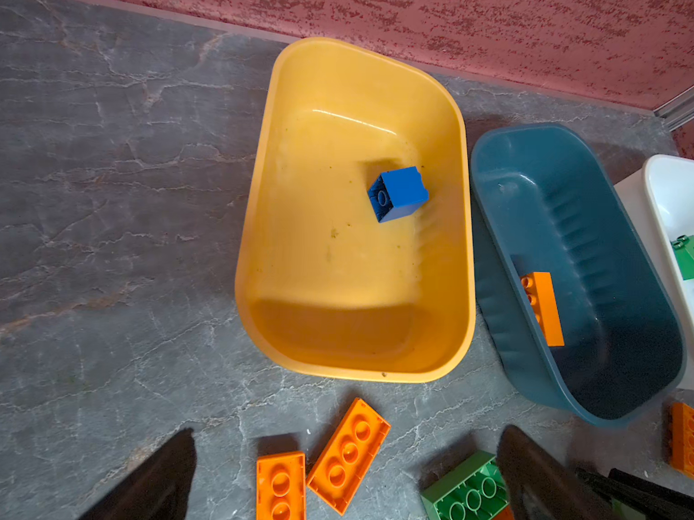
Operator: If a scanner bar swept this photo starting at its right side, which would it pass over sooner, the dark blue lego at [397, 193] or the orange brick at [688, 422]?
Robot: the orange brick
Operator: If you extend the line from the dark blue lego at [397, 193] through the orange brick at [688, 422] beyond the orange brick at [688, 422], does it keep heading left or right horizontally?
Robot: right
Operator: Measuring in pixels up from the bottom edge of the photo, is the orange brick at [688, 422] at a lesser height than the dark blue lego at [397, 193]?
Robot: yes
